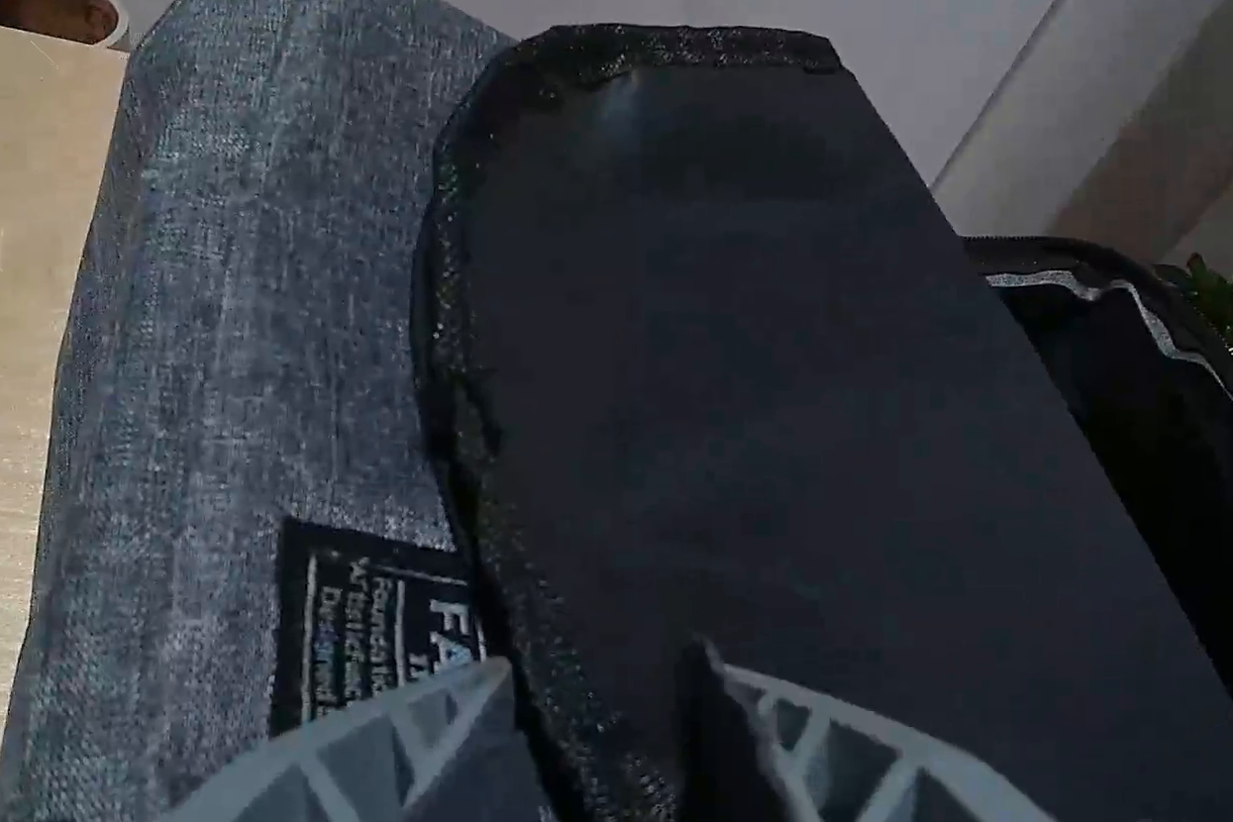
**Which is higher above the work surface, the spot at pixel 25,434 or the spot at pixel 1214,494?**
the spot at pixel 1214,494

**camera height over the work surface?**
27.3 cm

